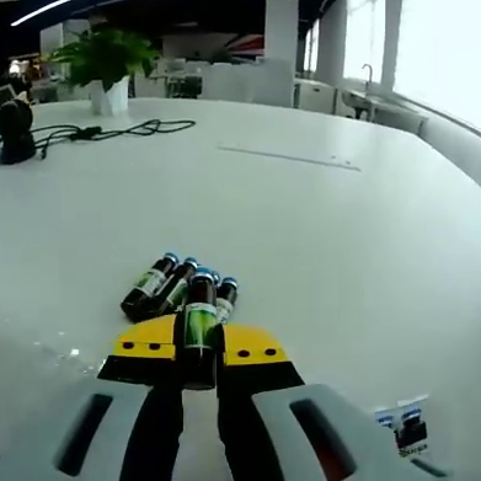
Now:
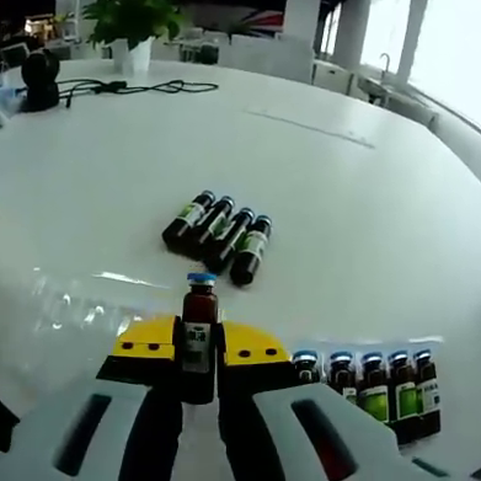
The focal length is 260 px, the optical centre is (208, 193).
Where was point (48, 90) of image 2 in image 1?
[23, 140]
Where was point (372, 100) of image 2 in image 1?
[358, 114]
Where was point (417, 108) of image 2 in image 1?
[405, 116]
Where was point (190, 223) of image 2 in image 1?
[148, 293]
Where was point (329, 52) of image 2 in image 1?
[312, 69]
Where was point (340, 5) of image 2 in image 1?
[318, 21]
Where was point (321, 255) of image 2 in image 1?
[297, 313]
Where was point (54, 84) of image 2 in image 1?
[29, 133]
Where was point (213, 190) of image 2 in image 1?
[177, 250]
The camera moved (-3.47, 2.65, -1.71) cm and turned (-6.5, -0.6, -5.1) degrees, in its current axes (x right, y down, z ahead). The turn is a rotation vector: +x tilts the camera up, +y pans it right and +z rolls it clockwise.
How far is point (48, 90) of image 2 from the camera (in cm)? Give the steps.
Same point in image 1: (23, 140)
Lens distortion: too large to triangulate
Depth by eye: about 46.2 cm
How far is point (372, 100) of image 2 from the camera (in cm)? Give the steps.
Same point in image 1: (358, 114)
Lens distortion: too large to triangulate
Depth by eye: about 188.6 cm
